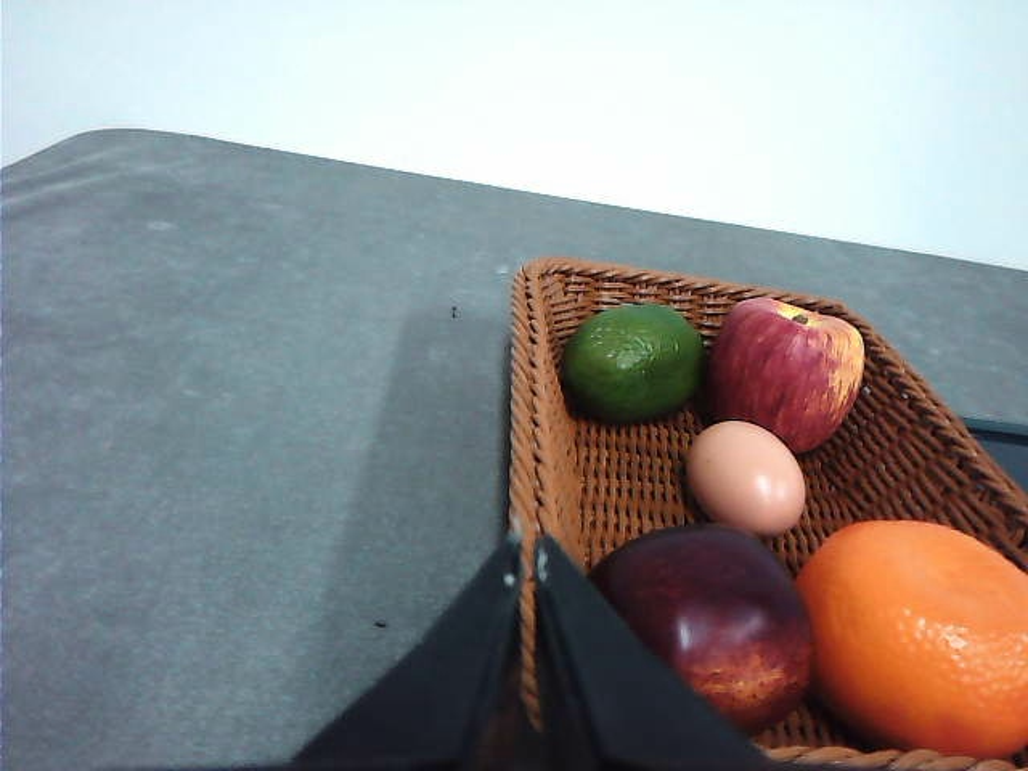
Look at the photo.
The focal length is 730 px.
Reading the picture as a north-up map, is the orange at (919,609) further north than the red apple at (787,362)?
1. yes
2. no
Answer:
2
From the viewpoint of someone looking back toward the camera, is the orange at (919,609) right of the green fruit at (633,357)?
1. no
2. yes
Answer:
1
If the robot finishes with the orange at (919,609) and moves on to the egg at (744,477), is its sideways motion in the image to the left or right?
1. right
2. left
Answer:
2
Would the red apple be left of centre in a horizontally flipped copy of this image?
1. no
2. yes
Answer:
2
